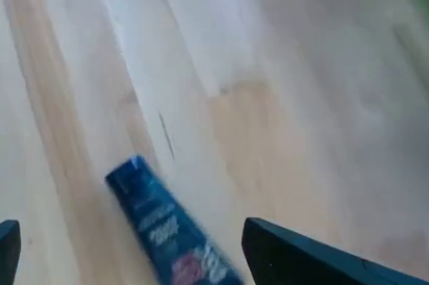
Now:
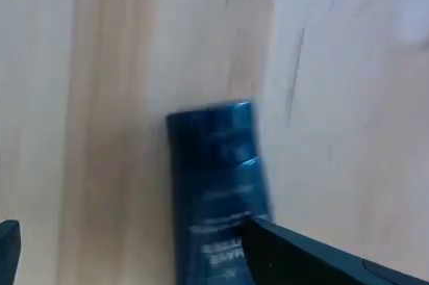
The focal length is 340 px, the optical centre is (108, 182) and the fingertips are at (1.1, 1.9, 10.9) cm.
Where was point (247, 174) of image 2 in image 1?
[154, 190]
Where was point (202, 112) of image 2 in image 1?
[120, 169]
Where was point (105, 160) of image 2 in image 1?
[88, 217]
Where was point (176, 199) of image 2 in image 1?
[128, 218]
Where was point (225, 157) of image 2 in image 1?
[135, 183]
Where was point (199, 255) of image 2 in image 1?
[153, 242]
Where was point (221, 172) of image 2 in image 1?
[138, 192]
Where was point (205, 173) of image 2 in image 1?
[131, 196]
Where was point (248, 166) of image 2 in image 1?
[153, 185]
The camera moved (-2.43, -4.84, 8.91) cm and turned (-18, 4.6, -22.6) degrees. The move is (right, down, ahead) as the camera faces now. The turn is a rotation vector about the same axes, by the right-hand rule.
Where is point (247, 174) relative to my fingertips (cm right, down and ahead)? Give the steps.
Same point in image 1: (154, 190)
Lens distortion: small
With the camera's turn undone = (154, 190) rotated by (18, -4.6, 22.6) degrees = (143, 96)
Parallax in x = 143 - 247 = -104 px
Pixels from centre = 143 - 108 = 35 px
Depth = (focal length * move right - pixels from centre * move ahead) / parallax = (340 * (-2.43) - 35 * 8.91) / (-104) = (-826.2 - 311.85) / (-104) = -1138.05 / (-104) = 10.9 cm
Right of the camera = (x - centre x) * depth / focal length = (247 - 108) * 10.9 / 340 = 4.5 cm
Down from the camera = (y - centre y) * depth / focal length = (174 - 182) * 10.9 / 340 = -0.3 cm
From the fingertips = (right, down, depth) - fingertips = (4.5, -0.3, 10.9) - (1.1, 1.9, 10.9) = (3.4, -2.2, 0.0) cm
If I closed now, would that point be between the fingertips? no
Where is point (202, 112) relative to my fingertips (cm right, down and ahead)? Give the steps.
Same point in image 1: (120, 169)
Lens distortion: small
With the camera's turn undone = (120, 169) rotated by (18, -4.6, 22.6) degrees = (119, 61)
Parallax in x = 119 - 202 = -83 px
Pixels from centre = 119 - 108 = 11 px
Depth = (focal length * move right - pixels from centre * move ahead) / parallax = (340 * (-2.43) - 11 * 8.91) / (-83) = (-826.2 - 98.01) / (-83) = -924.21 / (-83) = 11.1 cm
Right of the camera = (x - centre x) * depth / focal length = (202 - 108) * 11.1 / 340 = 3.1 cm
Down from the camera = (y - centre y) * depth / focal length = (112 - 182) * 11.1 / 340 = -2.3 cm
From the fingertips = (right, down, depth) - fingertips = (3.1, -2.3, 11.1) - (1.1, 1.9, 10.9) = (2.0, -4.2, 0.2) cm
If I closed now, would that point be between the fingertips? no
